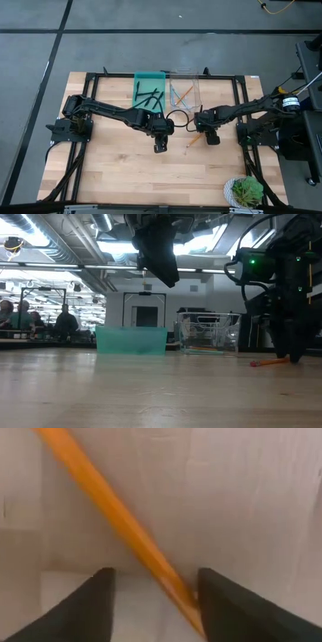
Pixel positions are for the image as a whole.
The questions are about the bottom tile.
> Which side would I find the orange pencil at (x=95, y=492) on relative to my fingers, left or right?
Left.
